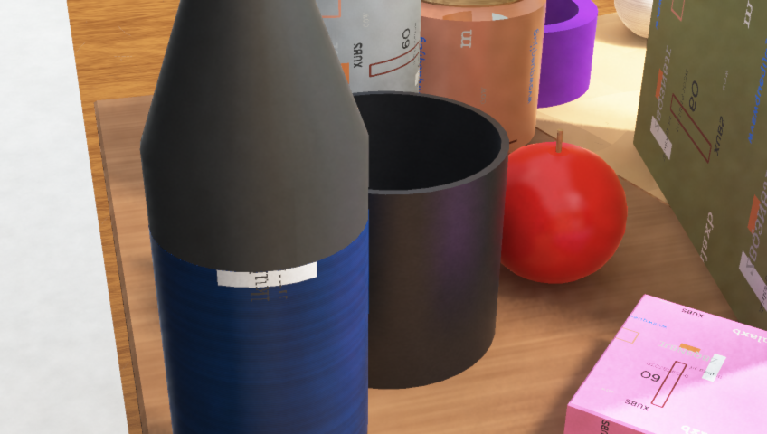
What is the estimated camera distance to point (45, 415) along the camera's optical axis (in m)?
1.686

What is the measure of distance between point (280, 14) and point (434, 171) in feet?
0.692

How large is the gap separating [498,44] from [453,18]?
1.09 inches

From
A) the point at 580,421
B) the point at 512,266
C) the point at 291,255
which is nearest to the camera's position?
the point at 291,255

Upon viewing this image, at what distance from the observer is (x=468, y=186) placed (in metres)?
0.371

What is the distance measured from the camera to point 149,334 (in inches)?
17.09

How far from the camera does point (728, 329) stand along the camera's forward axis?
39.4 centimetres

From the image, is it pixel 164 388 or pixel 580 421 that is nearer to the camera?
pixel 580 421

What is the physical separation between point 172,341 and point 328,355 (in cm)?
4.3

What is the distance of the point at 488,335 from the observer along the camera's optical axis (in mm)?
423

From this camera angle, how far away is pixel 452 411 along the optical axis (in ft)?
1.290

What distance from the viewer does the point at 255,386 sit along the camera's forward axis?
281 millimetres

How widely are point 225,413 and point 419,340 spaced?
122 millimetres

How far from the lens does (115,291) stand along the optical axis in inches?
43.22

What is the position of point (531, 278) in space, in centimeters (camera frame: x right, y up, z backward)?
(6.4, -2.7, -45.7)

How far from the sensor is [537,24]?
1.799ft

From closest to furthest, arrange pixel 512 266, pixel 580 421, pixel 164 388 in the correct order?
1. pixel 580 421
2. pixel 164 388
3. pixel 512 266

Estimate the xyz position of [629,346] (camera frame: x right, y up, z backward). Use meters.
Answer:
(0.090, -0.048, -0.384)

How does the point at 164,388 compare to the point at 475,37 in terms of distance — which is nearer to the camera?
the point at 164,388

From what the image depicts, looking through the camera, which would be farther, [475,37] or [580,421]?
[475,37]

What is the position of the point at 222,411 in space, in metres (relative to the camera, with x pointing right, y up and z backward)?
(-0.044, -0.053, -0.288)

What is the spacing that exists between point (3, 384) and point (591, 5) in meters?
1.399

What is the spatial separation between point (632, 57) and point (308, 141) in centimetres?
50.2
